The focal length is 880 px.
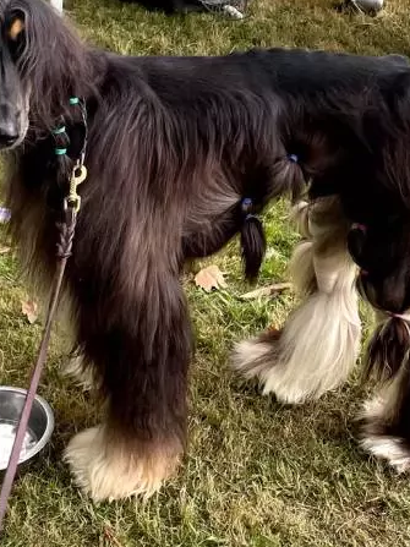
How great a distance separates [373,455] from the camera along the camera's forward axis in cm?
256

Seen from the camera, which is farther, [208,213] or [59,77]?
[208,213]

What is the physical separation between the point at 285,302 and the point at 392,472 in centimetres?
81

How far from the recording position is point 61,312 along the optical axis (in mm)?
2173

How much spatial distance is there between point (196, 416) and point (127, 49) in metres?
2.77

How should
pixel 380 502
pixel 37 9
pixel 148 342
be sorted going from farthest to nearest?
pixel 380 502
pixel 148 342
pixel 37 9

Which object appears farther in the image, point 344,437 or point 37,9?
point 344,437

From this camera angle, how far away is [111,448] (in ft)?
7.32

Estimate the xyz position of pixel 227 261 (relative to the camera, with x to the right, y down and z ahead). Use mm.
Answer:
(81, -50, 3328)

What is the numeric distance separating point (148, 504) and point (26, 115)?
44.0 inches

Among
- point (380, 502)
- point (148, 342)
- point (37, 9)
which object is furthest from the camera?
point (380, 502)

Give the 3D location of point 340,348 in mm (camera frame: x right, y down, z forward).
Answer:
(397, 214, 2650)

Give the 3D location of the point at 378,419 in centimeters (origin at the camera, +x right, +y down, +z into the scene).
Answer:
(50, 41, 261)

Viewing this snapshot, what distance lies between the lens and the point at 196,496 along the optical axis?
2385mm

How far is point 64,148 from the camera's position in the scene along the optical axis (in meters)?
1.86

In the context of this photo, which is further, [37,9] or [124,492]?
[124,492]

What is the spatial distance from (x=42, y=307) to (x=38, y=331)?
0.52 m

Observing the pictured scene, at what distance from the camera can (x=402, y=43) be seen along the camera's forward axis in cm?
542

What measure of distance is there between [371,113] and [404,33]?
378 cm

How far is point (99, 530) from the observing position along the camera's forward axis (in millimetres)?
2260

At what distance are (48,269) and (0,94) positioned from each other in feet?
1.80

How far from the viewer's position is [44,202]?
199 centimetres

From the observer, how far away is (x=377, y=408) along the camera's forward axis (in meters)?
2.62
